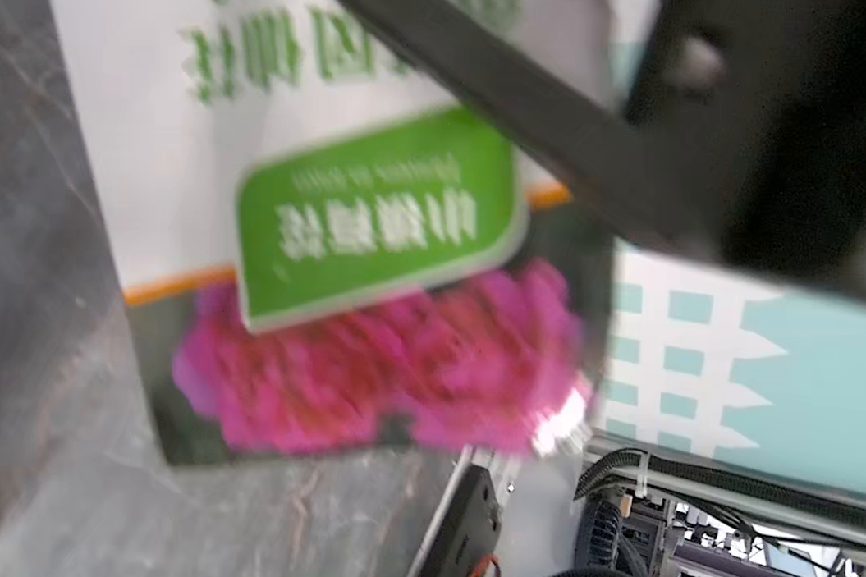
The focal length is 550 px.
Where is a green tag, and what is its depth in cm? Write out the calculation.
Location: (395, 208)
Edge pixels: (239, 255), (515, 176)
Apparent size = sqrt((515 - 239)**2 + (255 - 176)**2) = 287 px
Actual size ~ 5.5 cm
Depth = focal length * actual size / apparent size = 550 * 5.5 / 287 = 10.5 cm
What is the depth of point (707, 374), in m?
0.483
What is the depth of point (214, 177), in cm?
10.6
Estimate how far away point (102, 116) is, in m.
0.104
